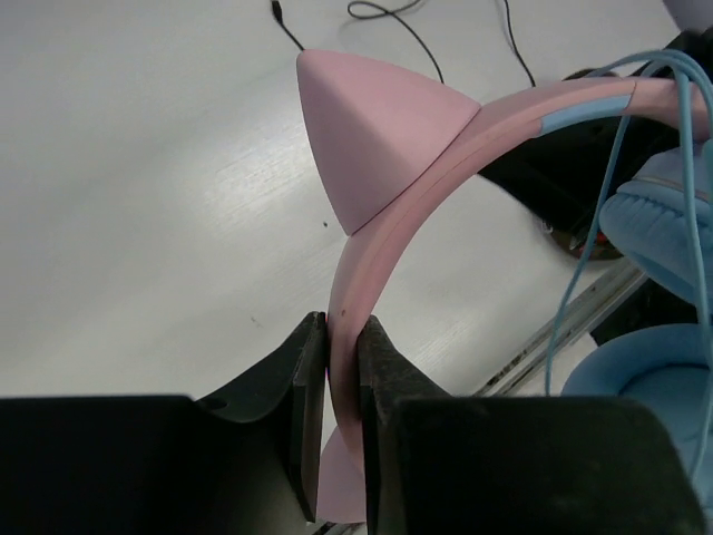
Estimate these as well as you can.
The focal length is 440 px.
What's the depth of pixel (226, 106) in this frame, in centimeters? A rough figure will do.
Roughly 42 cm.
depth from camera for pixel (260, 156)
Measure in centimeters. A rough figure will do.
About 43 cm.
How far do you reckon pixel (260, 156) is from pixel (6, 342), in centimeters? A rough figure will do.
27 cm or so.
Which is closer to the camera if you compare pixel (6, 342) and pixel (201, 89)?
Pixel (6, 342) is closer to the camera.
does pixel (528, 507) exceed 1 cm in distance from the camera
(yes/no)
yes
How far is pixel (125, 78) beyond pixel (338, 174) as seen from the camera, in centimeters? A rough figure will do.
by 28 cm
